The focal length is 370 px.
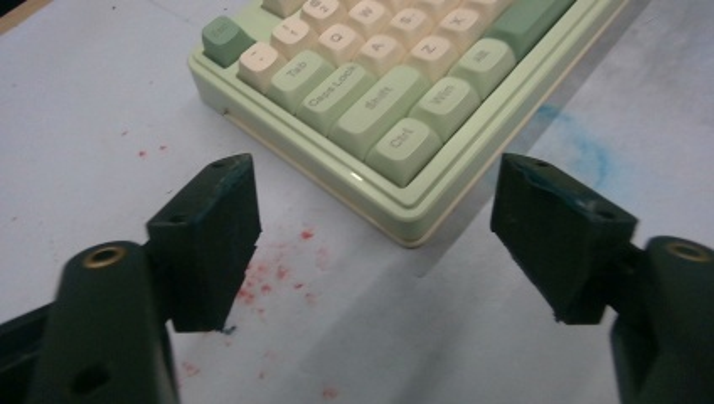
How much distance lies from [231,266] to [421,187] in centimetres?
6.6

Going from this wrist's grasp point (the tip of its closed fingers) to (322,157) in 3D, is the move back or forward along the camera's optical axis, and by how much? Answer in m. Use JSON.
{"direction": "forward", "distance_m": 0.029}

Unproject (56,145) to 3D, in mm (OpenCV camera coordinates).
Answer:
(-174, -33, 210)

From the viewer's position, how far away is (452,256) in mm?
131

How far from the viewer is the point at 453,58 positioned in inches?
5.55

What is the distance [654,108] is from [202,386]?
0.651 feet

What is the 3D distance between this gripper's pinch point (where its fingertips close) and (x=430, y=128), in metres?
0.033

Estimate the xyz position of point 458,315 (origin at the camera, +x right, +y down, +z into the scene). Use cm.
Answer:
(3.4, 3.7, 12.1)

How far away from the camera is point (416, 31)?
149 millimetres

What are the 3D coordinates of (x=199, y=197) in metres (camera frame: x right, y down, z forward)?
(-0.035, -0.001, 0.081)

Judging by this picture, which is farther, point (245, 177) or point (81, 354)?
point (245, 177)

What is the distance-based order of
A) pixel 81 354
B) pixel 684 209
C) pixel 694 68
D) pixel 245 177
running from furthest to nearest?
pixel 694 68, pixel 684 209, pixel 245 177, pixel 81 354

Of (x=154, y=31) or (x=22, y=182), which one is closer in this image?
(x=22, y=182)

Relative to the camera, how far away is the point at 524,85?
0.137 m

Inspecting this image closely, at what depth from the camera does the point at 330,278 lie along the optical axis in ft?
0.447

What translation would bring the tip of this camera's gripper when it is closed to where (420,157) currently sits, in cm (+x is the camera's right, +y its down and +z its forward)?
(1.6, -1.1, 1.6)

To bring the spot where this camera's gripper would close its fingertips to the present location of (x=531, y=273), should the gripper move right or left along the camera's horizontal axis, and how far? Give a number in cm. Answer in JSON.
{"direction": "right", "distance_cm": 3.9}

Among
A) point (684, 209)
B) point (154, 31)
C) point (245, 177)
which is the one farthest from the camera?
point (154, 31)

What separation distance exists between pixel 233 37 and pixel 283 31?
0.023m

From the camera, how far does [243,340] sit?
0.431 feet

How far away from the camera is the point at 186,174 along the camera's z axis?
178mm

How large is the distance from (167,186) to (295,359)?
0.107 metres

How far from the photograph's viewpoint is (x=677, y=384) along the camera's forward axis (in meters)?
0.050

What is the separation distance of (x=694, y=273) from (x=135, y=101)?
25.3 cm

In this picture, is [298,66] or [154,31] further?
[154,31]

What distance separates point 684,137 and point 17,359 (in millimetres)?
198

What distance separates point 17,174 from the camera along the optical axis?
0.204 metres
